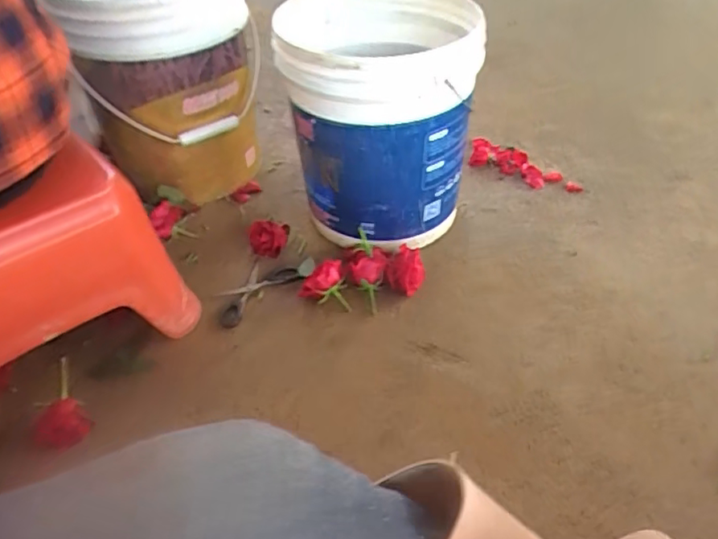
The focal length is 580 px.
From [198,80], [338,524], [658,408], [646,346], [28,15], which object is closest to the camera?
[338,524]

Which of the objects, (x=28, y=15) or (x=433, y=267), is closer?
(x=28, y=15)

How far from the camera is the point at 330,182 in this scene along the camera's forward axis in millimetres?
880

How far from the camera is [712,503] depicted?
65.1 centimetres

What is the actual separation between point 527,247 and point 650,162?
1.226 ft

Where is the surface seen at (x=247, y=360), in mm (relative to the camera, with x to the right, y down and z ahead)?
(-161, 132, 857)

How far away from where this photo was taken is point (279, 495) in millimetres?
298

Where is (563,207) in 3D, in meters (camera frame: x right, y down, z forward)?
(0.388, -0.119, 1.073)

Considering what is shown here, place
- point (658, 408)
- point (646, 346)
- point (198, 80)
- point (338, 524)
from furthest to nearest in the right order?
point (198, 80)
point (646, 346)
point (658, 408)
point (338, 524)

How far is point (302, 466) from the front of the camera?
0.313m

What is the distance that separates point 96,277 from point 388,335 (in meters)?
0.392

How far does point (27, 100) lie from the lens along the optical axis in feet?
2.073

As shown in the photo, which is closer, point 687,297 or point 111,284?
point 111,284

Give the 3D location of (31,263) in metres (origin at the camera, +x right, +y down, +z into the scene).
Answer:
(-0.370, -0.007, 0.689)

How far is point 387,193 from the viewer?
0.880 meters

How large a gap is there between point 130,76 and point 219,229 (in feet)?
0.925

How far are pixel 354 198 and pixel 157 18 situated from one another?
35.6 centimetres

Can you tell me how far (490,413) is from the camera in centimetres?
74.4

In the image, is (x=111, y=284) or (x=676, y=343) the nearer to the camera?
(x=111, y=284)

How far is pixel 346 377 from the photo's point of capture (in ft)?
2.661

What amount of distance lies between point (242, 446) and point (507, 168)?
96.9cm

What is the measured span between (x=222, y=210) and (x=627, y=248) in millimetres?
733

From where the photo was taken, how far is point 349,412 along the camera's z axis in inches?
30.84
